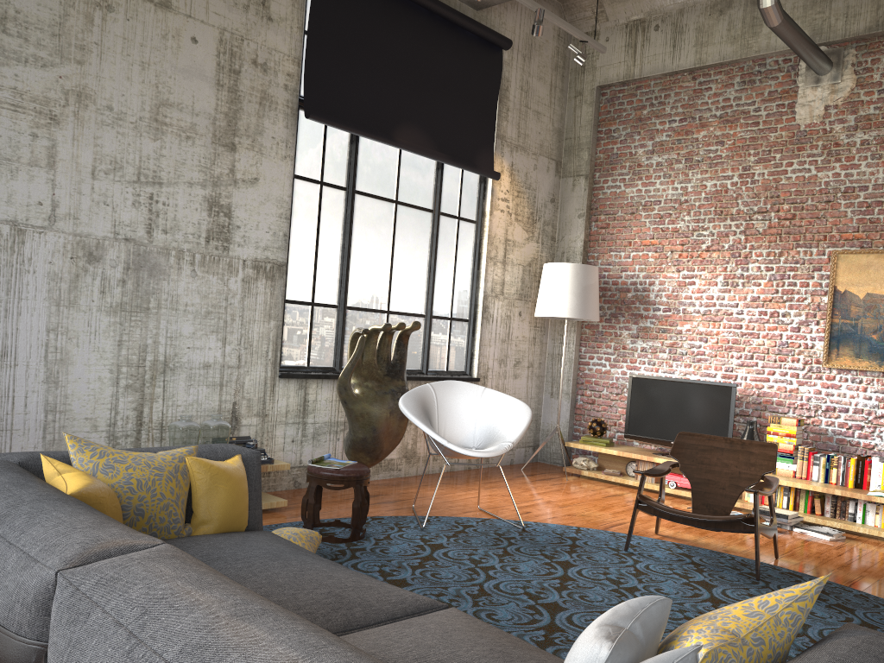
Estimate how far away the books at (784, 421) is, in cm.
702.9
